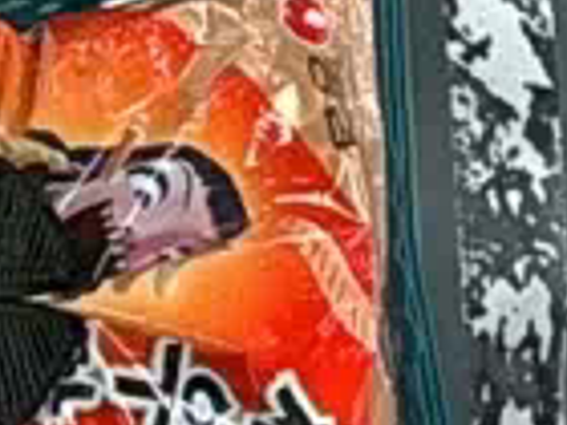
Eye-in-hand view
From where this photo was taken, how far away is the spot at pixel (560,143)? Use a full sentence.
=> Seen from the camera, the spot at pixel (560,143) lies at a depth of 2.04 meters.
From where this photo was taken, how far away is the spot at pixel (447,38)? Use a full sentence.
=> Seen from the camera, the spot at pixel (447,38) lies at a depth of 1.81 meters.
From where this photo was taken, how far away is the spot at pixel (459,208)? Use a full sentence.
=> Seen from the camera, the spot at pixel (459,208) lies at a depth of 1.75 meters.
From where this photo was taken, how far away is the spot at pixel (459,127)? Use a full sentence.
=> Seen from the camera, the spot at pixel (459,127) lies at a depth of 1.80 meters.
From where this photo was taken, how far away is the spot at pixel (544,208)? Use a full sentence.
=> Seen from the camera, the spot at pixel (544,208) lies at a depth of 1.95 meters.
